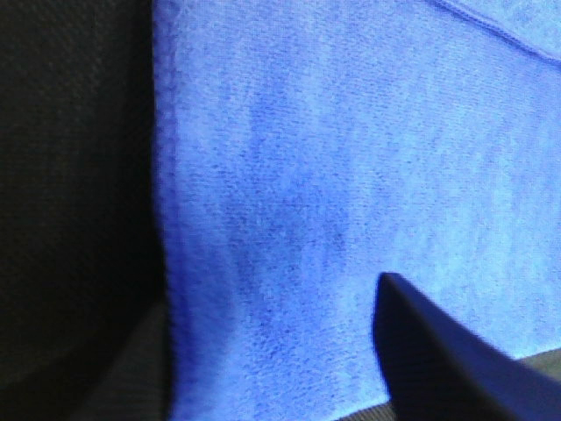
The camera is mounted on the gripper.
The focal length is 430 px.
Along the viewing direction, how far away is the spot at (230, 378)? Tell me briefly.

From the viewpoint of this photo, the spot at (230, 378) is 124 millimetres away.

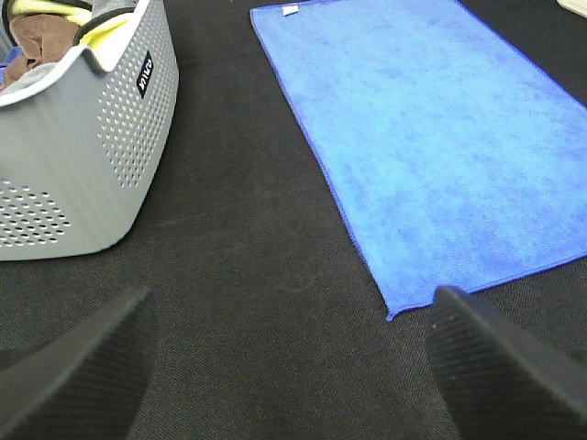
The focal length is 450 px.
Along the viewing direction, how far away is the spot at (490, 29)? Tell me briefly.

From the viewpoint of this photo, the spot at (490, 29) is 680 millimetres away.

